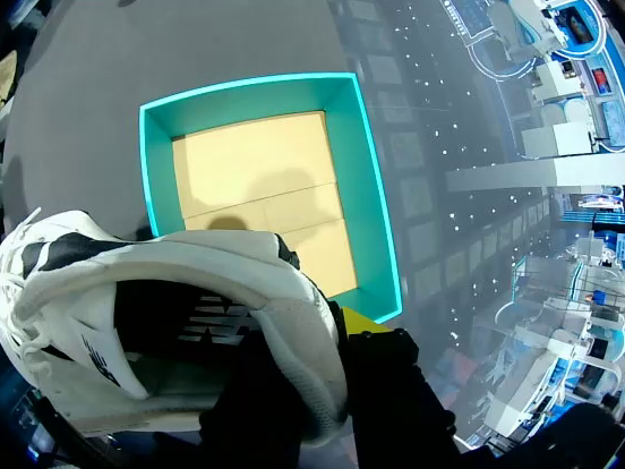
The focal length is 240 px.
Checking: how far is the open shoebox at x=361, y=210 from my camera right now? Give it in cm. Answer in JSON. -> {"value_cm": 37.5}
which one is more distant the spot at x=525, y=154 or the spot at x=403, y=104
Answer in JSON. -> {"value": "spot at x=525, y=154"}
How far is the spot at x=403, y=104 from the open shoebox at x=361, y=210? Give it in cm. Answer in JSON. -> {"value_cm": 30.6}
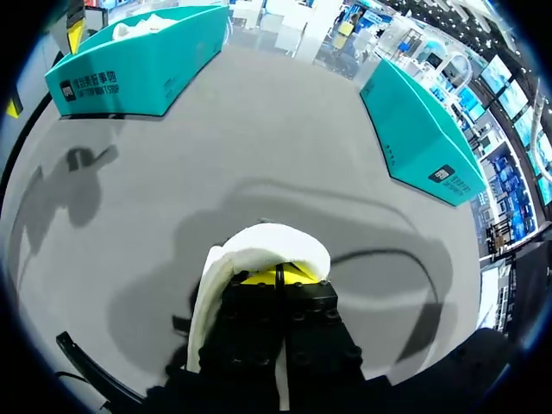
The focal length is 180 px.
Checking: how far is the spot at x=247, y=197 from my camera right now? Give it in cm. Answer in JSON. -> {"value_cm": 20.9}
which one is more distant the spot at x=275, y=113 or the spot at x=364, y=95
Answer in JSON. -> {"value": "spot at x=364, y=95"}
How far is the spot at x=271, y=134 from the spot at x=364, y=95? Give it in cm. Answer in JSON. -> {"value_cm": 33.7}
